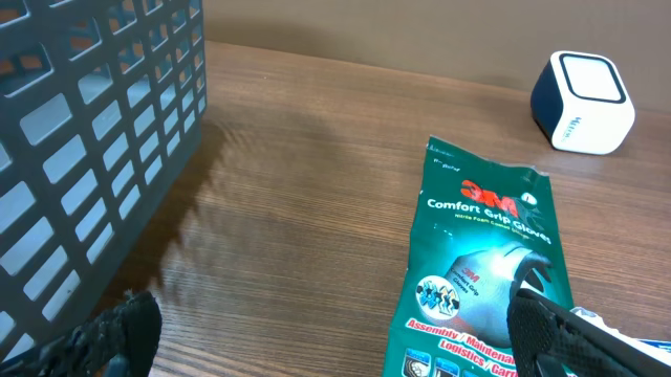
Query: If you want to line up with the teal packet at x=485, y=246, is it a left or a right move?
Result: right
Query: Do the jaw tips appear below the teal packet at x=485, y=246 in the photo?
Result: yes
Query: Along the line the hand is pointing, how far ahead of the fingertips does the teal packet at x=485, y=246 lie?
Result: 0.157m
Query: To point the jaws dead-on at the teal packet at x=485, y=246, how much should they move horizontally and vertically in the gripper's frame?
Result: right 0.122m and down 0.091m
